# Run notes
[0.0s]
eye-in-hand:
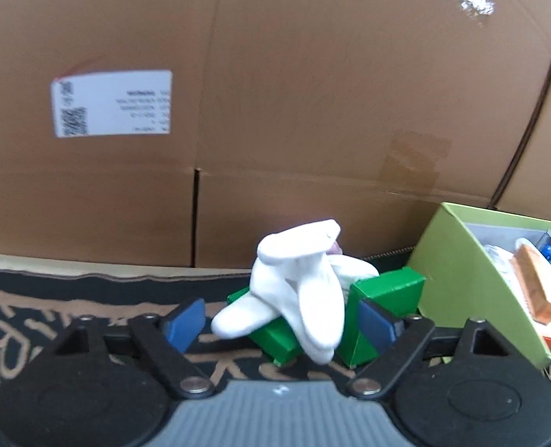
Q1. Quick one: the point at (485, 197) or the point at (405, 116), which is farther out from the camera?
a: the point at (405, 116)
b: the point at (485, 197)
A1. b

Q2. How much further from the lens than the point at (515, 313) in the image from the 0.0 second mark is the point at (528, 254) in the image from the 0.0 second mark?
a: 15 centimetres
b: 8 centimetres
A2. b

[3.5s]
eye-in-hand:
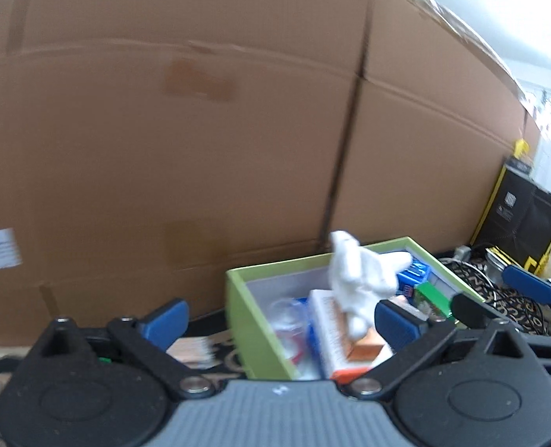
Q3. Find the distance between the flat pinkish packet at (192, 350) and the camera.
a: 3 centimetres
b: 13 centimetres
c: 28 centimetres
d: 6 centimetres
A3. c

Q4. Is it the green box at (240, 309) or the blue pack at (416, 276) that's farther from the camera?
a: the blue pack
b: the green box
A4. a

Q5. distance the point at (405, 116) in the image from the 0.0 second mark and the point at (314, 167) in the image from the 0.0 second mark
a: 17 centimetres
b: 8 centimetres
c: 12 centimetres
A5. b

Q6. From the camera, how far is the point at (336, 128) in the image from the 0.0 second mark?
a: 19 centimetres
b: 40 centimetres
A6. a

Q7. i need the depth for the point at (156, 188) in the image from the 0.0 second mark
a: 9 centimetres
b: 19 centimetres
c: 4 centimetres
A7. b

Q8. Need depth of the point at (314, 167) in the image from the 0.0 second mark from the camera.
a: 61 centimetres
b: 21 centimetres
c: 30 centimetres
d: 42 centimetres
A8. b

